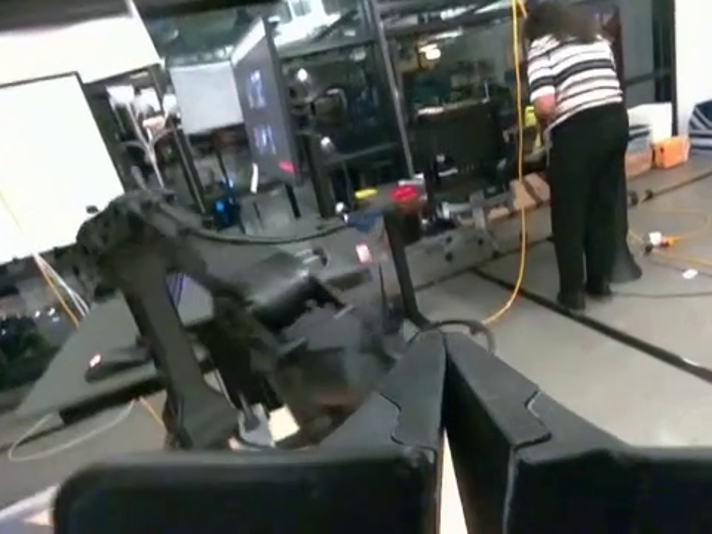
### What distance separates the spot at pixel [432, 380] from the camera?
Approximately 7.8cm.

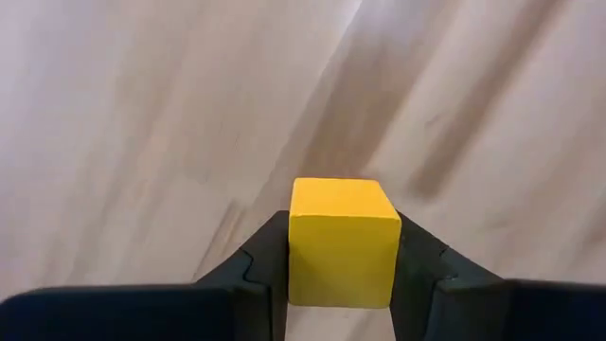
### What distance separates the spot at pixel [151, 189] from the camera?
Approximately 15.9cm.

